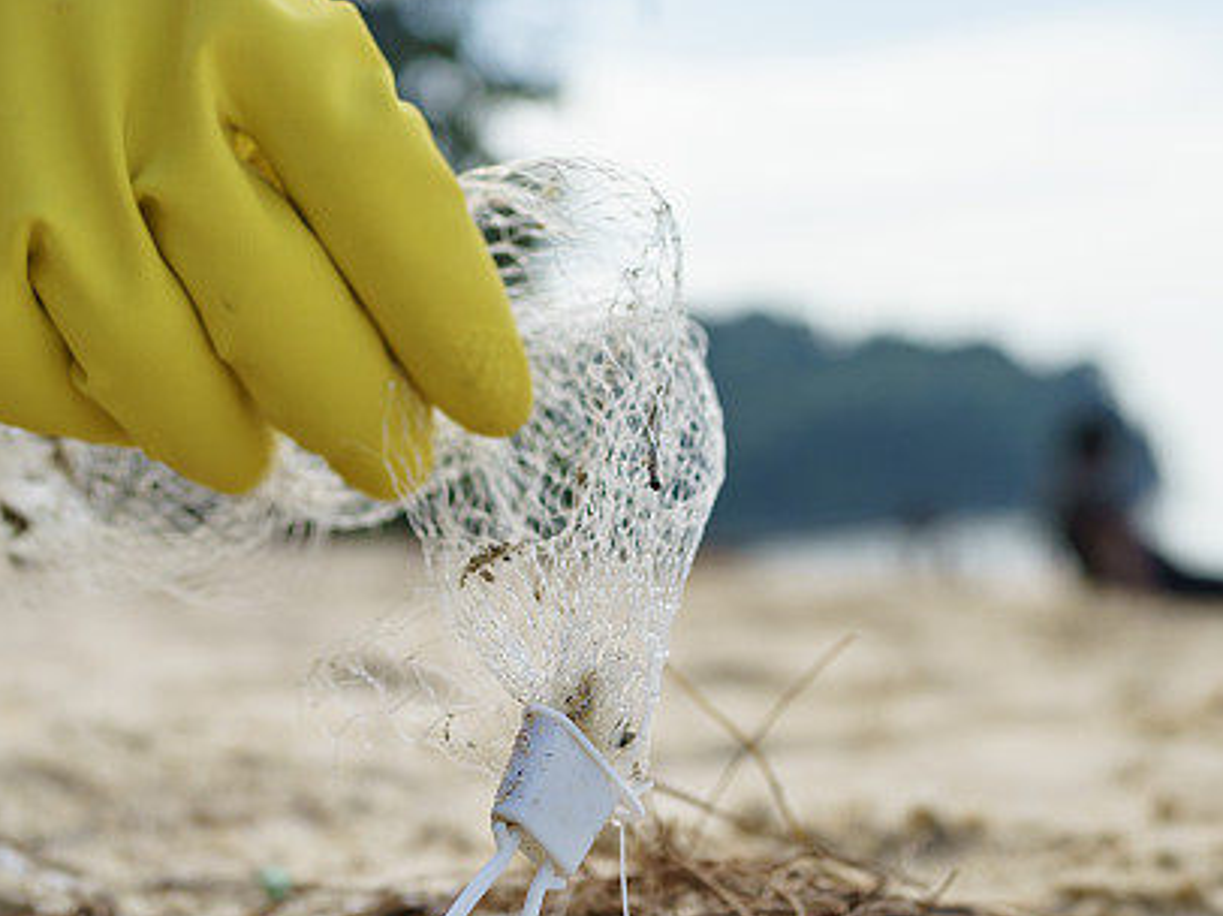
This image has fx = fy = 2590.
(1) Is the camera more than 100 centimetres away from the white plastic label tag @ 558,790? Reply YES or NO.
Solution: NO
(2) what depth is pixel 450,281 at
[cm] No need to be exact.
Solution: 49 centimetres
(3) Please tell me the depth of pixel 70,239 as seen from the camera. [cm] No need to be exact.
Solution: 48 centimetres
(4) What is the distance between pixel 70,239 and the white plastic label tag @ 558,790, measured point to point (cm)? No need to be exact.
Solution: 14 centimetres
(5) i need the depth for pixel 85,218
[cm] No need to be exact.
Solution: 48 centimetres
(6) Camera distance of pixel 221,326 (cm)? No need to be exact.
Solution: 49 centimetres
